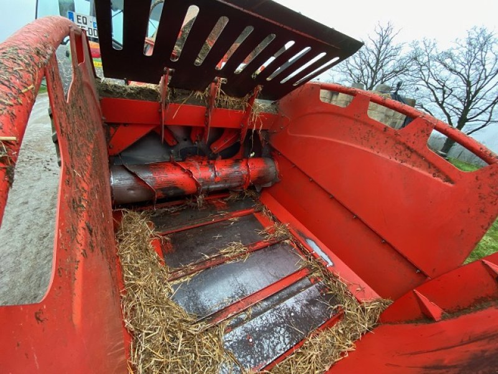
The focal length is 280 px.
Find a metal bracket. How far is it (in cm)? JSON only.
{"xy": [164, 110], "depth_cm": 217.1}
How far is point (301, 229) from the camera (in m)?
2.59
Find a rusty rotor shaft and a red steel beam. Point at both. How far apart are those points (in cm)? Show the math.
Rusty rotor shaft: pixel (188, 177), depth ≈ 236.8 cm
Red steel beam: pixel (175, 115), depth ≈ 225.7 cm
Offset in the image plane ≈ 51.1 cm
Depth offset = 236.8 − 225.7 = 11.1 cm
Straight-line distance = √(offset in the image plane² + depth offset²) = √(51.1² + 11.1²) = 52.3 cm
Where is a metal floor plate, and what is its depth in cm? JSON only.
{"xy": [235, 279], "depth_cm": 203.1}
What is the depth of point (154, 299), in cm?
173.6
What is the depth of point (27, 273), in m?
1.16
